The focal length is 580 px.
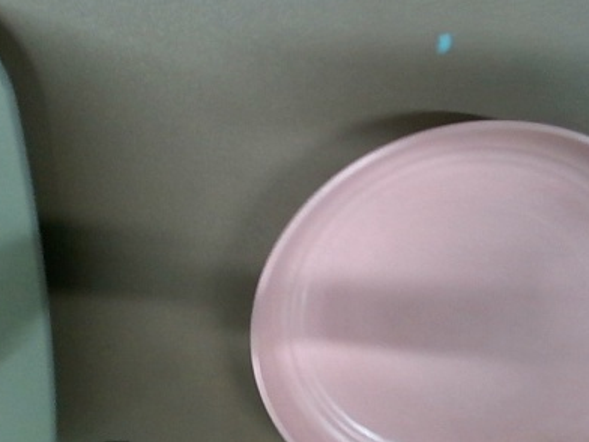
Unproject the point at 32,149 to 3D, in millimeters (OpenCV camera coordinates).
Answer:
(-110, -30, 257)

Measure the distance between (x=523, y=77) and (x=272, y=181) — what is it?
11.1 centimetres

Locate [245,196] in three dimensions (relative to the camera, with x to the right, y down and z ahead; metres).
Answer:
(-0.021, -0.010, 0.257)

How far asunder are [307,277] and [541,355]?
0.119 m

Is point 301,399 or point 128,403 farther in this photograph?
point 128,403

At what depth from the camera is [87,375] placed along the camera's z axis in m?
0.294

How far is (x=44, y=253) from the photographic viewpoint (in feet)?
0.898

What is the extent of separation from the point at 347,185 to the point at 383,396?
0.364ft

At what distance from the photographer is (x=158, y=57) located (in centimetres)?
24.1

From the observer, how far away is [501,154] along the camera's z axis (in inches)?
9.24

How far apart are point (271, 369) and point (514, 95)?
0.519ft

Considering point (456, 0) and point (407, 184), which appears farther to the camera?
point (407, 184)

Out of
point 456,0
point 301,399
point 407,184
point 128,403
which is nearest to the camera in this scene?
point 456,0

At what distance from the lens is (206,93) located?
0.244 meters

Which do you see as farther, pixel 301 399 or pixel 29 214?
pixel 301 399

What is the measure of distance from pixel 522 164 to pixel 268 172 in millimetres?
106

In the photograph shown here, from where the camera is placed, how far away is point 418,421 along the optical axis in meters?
0.282

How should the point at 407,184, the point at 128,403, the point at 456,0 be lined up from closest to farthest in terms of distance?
the point at 456,0 → the point at 407,184 → the point at 128,403

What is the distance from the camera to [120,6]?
0.236 metres

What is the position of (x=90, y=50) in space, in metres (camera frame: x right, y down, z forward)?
(-0.080, -0.067, 0.242)

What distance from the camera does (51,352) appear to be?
0.276 m

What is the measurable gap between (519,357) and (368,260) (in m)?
0.088

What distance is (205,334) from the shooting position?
28.1cm
